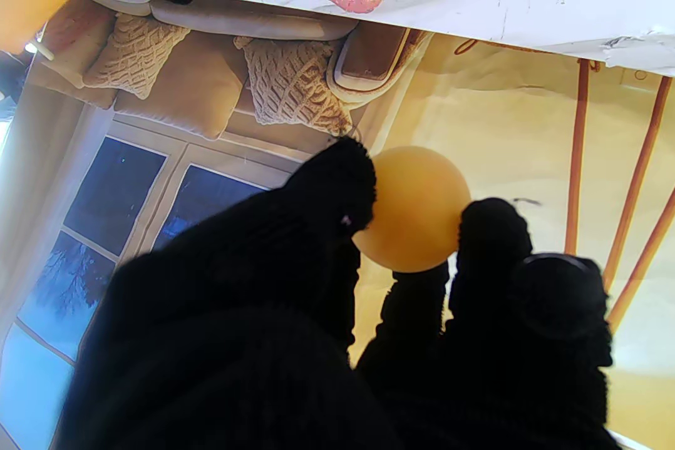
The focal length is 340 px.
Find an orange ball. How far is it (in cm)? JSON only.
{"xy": [408, 238], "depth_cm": 11.5}
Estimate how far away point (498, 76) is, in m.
0.49
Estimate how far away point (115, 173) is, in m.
0.69
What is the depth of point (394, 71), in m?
0.54
